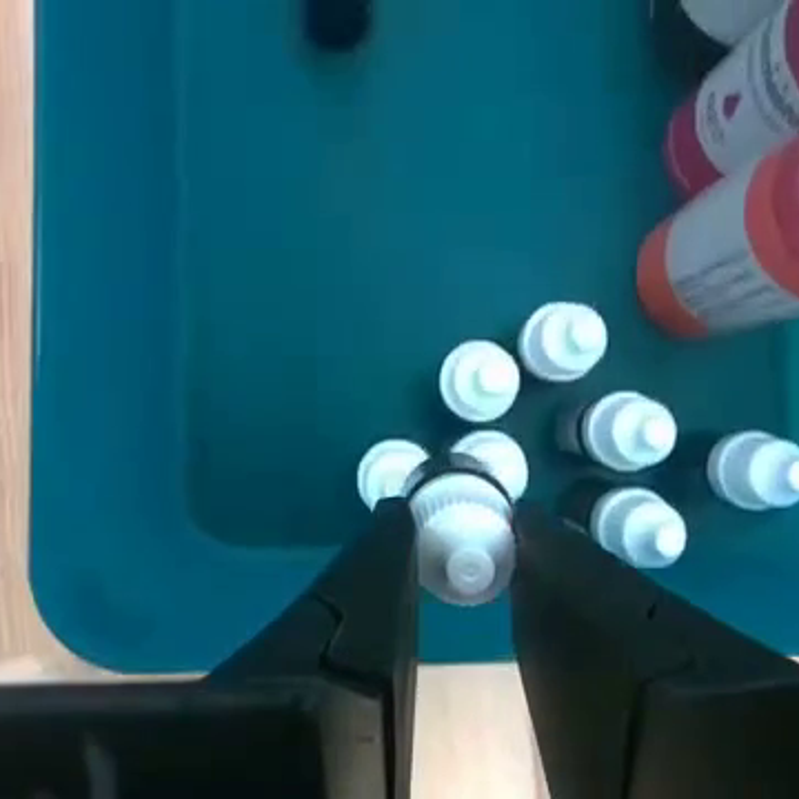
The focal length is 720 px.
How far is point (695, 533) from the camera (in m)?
0.200
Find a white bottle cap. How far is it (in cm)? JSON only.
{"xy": [760, 467], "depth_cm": 16.0}
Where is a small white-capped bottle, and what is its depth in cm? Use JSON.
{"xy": [618, 431], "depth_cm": 16.1}
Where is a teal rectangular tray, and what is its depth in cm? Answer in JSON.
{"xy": [322, 214], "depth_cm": 20.2}
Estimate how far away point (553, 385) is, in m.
0.200
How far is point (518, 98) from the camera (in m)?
0.205
